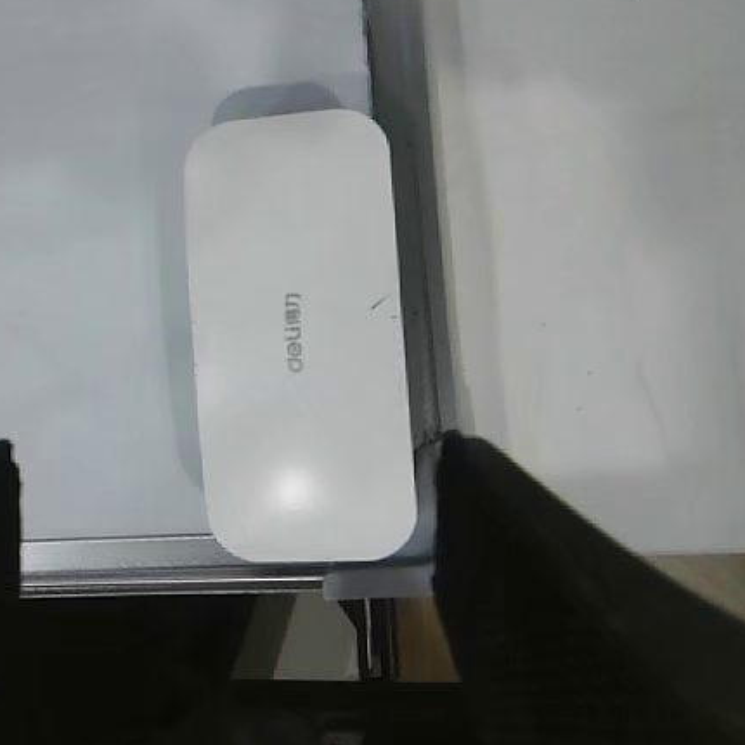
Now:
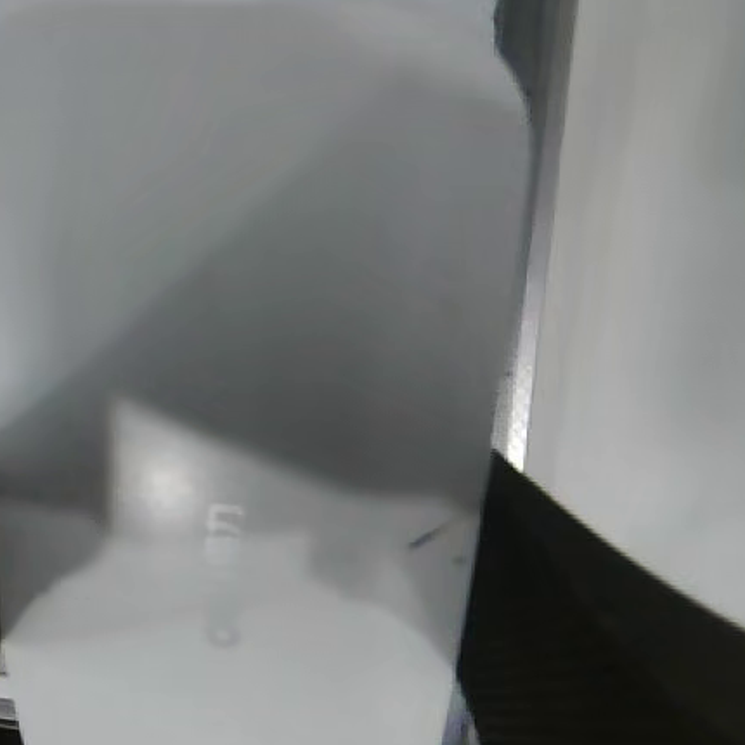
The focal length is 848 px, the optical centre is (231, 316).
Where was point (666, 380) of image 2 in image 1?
[545, 141]
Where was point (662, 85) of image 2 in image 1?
out of view
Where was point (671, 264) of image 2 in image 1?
[523, 38]
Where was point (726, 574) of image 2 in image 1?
[652, 325]
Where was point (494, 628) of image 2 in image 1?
on the gripper
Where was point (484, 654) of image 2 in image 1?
on the gripper
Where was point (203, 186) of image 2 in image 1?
out of view
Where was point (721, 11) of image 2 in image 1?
out of view
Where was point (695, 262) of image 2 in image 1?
[542, 32]
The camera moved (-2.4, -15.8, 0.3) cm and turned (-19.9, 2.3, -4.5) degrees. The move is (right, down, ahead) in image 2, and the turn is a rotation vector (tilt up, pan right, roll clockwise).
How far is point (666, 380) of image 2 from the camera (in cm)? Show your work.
Match in image 1: (545, 141)
Lens distortion: small
With the camera's turn undone = (545, 141) rotated by (19.9, -2.3, 4.5) degrees = (575, -169)
Parallax in y = -169 - 380 = -549 px
Pixels from centre = -169 - 316 = -485 px
Depth = (focal length * move down - pixels from centre * move ahead) / parallax = (848 * (-15.8) - (-485) * 0.3) / (-549) = (-13398.4 - (-145.5)) / (-549) = -13252.9 / (-549) = 24.1 cm
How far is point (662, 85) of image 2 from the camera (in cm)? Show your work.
Match in image 1: out of view, so can't triangulate
Estimated depth: about 21.6 cm
